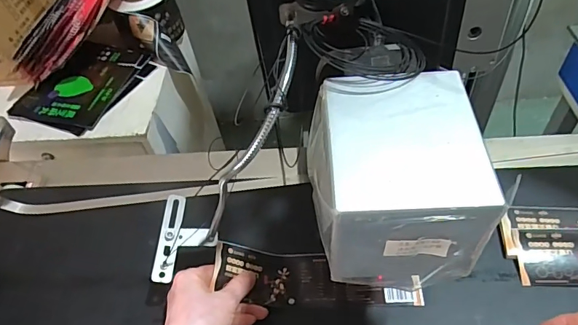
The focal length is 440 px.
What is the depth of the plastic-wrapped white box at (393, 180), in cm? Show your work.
Edge pixels: (425, 71), (425, 287)
Real span ≈ 15.0 cm
Span in pixels = 287 - 71 = 216 px
Depth = focal length × real span / span in pixels = 440 × 15.0 / 216 = 30.6 cm
